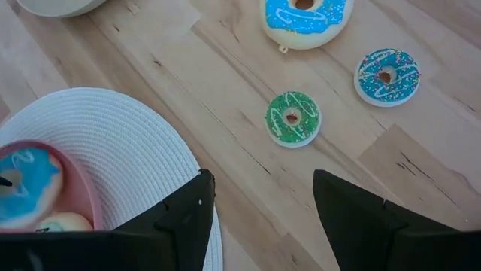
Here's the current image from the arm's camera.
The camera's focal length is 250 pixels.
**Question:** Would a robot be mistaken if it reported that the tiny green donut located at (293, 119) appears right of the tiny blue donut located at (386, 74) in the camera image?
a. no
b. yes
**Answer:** b

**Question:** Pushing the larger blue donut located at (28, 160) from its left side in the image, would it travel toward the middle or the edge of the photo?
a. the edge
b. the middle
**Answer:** b

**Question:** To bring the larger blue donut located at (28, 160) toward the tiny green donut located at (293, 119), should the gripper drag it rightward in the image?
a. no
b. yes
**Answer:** b

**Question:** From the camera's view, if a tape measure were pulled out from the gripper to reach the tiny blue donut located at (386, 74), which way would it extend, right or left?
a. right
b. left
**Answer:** a

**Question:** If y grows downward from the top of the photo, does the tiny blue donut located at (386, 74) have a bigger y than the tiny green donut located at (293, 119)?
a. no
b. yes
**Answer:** a

